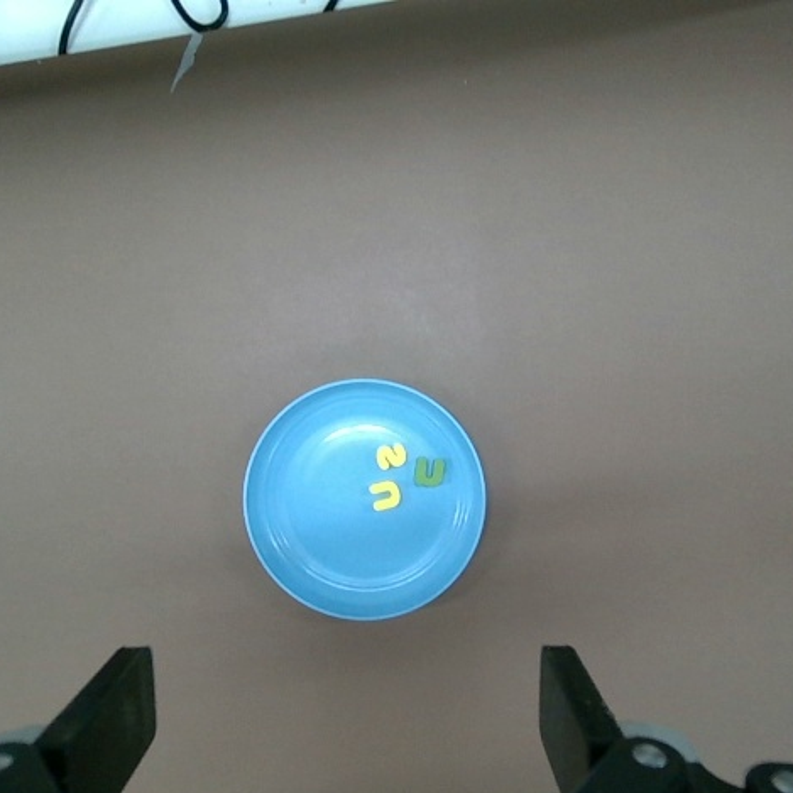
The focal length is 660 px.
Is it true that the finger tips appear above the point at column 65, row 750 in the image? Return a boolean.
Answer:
true
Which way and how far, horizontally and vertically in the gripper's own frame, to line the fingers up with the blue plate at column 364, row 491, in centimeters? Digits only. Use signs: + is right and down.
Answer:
-1.3, 3.7
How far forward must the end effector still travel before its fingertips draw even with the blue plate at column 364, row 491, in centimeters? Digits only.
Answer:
38.7
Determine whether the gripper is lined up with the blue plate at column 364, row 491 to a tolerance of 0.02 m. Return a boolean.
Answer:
false
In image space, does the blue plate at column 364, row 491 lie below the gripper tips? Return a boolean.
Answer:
false
